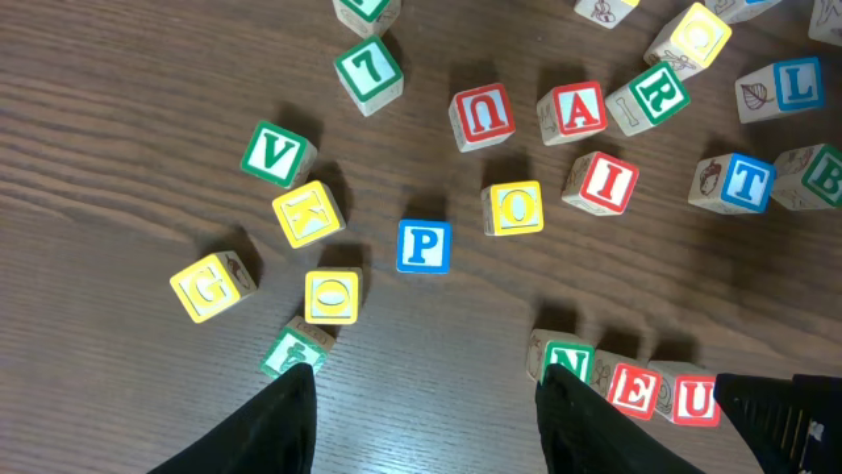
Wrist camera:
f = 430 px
1. Of the green-topped cube at (x=370, y=73) or the yellow cube at (x=212, y=283), which would a left-moving sweep hit last?
The yellow cube.
2. Listing the green-topped cube at (x=370, y=73) and the yellow cube at (x=212, y=283) by position from left to right, someone accidentally reversed the order. Which ended up first, the green-topped cube at (x=370, y=73) or the yellow cube at (x=212, y=283)?
The green-topped cube.
